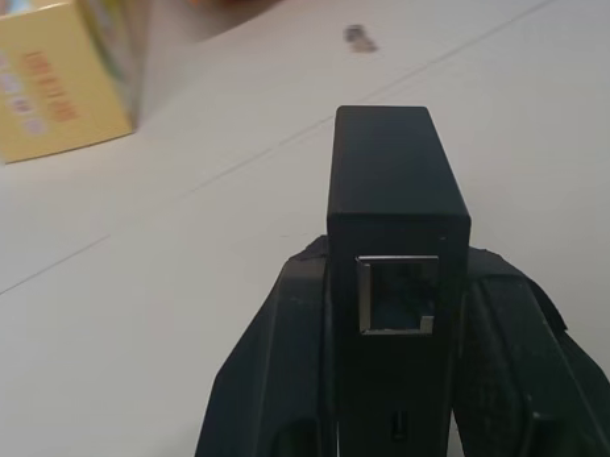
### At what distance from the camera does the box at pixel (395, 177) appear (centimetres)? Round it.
8

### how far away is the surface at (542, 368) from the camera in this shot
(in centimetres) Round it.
6

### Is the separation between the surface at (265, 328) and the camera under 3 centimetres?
Nope

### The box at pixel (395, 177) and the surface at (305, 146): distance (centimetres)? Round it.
13

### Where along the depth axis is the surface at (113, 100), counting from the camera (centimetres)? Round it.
23

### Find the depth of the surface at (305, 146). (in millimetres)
206

